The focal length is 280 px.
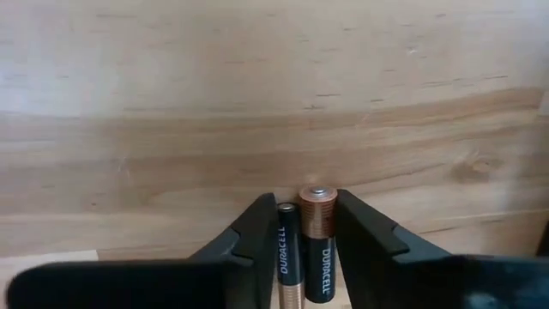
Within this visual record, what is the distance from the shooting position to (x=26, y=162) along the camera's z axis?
86mm

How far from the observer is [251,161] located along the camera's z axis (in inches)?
3.91

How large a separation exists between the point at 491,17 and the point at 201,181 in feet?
0.390

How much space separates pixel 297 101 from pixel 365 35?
0.032 m

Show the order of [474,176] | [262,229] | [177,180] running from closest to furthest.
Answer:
[262,229] < [177,180] < [474,176]

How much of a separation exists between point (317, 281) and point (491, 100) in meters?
0.099

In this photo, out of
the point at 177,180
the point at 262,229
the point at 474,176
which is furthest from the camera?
the point at 474,176

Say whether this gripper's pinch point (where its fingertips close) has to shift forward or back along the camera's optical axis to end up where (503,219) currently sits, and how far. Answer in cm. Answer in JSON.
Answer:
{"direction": "forward", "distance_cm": 2.0}

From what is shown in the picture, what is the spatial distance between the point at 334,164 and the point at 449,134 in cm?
4.9

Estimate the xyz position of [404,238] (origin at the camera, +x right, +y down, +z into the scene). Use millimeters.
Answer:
(30, 20, 67)

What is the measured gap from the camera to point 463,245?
0.130m

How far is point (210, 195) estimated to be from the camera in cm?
10.0

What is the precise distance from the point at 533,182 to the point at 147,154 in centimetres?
16.3

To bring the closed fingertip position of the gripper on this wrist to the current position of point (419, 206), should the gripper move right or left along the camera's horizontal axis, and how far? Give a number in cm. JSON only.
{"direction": "right", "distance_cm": 4.9}

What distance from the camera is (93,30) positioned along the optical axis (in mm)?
79

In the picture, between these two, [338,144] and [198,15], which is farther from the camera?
[338,144]

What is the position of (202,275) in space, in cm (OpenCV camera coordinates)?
(-1.0, 1.5, 3.5)

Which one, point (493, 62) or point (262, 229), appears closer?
point (262, 229)

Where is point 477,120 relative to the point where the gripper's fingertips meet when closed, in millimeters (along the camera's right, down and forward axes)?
(69, -32, 1)

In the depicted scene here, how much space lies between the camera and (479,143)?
0.375 ft

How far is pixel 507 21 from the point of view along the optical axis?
0.100 m

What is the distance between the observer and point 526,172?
0.404 feet

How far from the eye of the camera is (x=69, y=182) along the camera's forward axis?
90 millimetres

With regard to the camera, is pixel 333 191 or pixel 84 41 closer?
pixel 84 41

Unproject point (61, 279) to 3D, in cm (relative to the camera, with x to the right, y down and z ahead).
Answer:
(-2.8, 1.6, 3.5)

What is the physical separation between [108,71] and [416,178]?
0.385 feet

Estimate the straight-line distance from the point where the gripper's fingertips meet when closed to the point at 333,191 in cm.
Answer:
1.2
